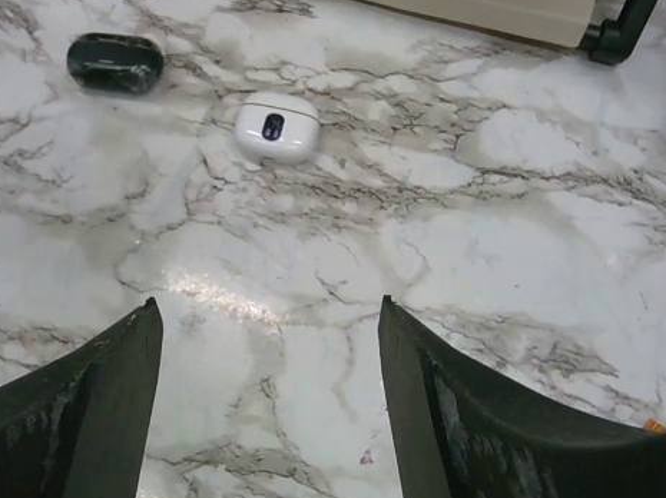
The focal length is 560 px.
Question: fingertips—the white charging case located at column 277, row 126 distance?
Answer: 22.7 centimeters

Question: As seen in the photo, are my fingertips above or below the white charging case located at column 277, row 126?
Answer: below

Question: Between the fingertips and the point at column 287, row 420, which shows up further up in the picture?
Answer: the fingertips

